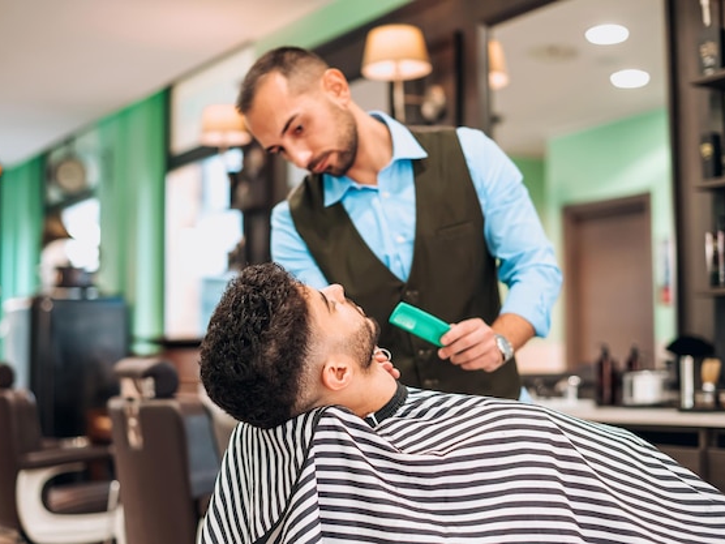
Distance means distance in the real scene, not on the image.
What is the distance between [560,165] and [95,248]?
604cm

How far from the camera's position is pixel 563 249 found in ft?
13.1

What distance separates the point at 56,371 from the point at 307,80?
6037mm

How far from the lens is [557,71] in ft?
13.3

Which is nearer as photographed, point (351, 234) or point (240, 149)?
point (351, 234)

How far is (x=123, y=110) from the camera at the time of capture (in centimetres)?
849

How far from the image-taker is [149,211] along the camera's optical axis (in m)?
8.07

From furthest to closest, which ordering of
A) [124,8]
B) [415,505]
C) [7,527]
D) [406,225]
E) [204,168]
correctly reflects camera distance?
[204,168], [124,8], [7,527], [406,225], [415,505]

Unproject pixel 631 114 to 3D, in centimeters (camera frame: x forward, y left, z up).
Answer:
(367, -93, 54)

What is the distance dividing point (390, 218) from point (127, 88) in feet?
19.5

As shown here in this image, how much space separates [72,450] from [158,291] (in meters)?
3.26

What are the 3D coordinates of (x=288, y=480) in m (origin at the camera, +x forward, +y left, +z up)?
(1.47, 0.10, -0.29)

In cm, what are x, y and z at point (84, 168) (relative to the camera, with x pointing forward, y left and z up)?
(929, 244, 90)

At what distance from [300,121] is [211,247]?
202 inches

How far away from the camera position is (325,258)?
229 centimetres

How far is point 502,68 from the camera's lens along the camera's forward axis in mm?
4419

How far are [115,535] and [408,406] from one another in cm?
316

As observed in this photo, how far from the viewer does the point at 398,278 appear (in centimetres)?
221

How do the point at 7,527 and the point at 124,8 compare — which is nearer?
the point at 7,527

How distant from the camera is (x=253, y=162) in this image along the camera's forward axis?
6.30 metres

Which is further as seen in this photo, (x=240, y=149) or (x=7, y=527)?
(x=240, y=149)

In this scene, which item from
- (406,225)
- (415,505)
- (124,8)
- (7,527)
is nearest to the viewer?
(415,505)

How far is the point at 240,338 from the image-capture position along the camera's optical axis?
1498 millimetres
